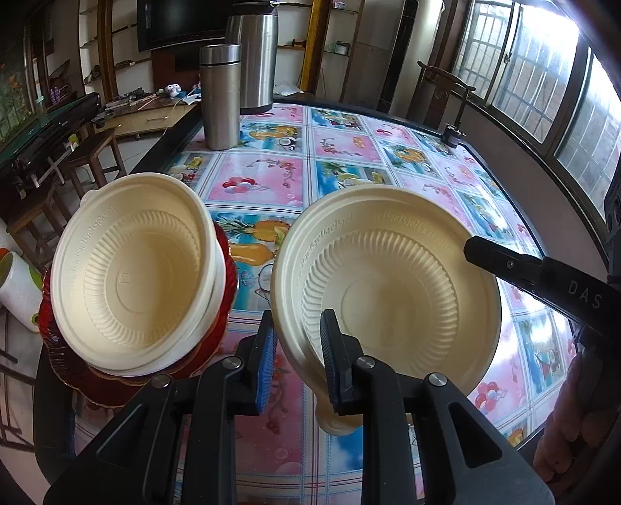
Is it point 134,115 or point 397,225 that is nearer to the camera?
point 397,225

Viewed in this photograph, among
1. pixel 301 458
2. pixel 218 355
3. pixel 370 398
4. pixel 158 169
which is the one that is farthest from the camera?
pixel 158 169

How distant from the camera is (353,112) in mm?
582

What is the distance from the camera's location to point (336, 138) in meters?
0.444

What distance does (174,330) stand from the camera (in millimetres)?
116

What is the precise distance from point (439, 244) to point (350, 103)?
2.368 meters

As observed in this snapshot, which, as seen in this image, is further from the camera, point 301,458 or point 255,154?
point 255,154

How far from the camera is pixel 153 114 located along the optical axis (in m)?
1.659

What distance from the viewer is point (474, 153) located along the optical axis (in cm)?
58.6

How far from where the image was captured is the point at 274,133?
428mm

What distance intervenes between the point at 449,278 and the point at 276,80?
2.464 meters

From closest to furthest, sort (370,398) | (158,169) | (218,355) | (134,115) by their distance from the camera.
(370,398)
(218,355)
(158,169)
(134,115)

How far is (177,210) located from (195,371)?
0.115 metres

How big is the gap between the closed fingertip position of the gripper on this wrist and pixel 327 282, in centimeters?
3.8

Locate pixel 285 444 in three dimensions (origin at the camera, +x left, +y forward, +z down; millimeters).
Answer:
(10, 141, 145)

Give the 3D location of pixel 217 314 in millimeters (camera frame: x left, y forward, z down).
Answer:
(55, 152, 40)

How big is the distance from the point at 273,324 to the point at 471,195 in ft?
1.691

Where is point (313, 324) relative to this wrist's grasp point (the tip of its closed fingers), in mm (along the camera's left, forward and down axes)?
(-10, 14, 8)

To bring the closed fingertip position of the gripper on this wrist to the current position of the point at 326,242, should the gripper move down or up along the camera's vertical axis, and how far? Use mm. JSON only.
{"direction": "up", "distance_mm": 43}

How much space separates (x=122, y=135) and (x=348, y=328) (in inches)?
108.07

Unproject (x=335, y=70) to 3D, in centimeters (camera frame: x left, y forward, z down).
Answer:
(-34.6, 173.1, -172.2)

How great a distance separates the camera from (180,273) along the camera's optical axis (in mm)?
165

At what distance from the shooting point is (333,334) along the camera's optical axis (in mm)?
97

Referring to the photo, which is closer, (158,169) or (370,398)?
(370,398)

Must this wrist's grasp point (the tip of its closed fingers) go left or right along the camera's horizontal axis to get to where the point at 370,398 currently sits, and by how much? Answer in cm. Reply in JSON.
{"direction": "right", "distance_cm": 2.2}

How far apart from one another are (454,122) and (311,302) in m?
1.907

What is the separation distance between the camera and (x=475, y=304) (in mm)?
131
